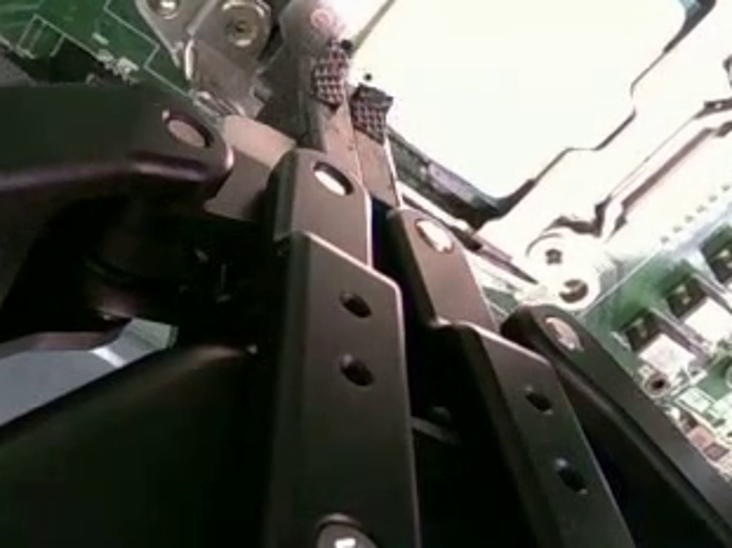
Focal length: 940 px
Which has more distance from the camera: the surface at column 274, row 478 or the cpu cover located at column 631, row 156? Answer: the cpu cover located at column 631, row 156
